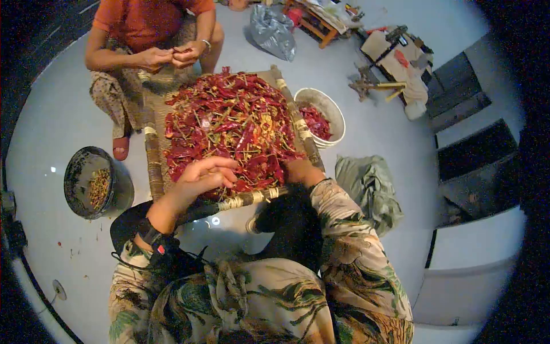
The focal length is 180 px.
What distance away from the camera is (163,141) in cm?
48.1

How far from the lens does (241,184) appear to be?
540 mm

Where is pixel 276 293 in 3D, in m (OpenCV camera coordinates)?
(0.018, 0.173, 0.204)

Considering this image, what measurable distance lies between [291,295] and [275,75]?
830mm

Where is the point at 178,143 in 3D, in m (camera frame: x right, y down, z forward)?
(-0.257, -0.083, 0.485)

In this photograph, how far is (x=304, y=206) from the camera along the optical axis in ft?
1.58

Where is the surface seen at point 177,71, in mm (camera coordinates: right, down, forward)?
(-344, -392, 561)

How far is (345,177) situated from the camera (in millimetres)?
1023

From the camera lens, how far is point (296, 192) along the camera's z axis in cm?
51.3

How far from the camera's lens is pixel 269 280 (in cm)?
22.7

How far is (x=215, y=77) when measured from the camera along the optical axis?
1.987ft

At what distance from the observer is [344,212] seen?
350mm

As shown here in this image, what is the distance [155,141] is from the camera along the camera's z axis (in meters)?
0.44
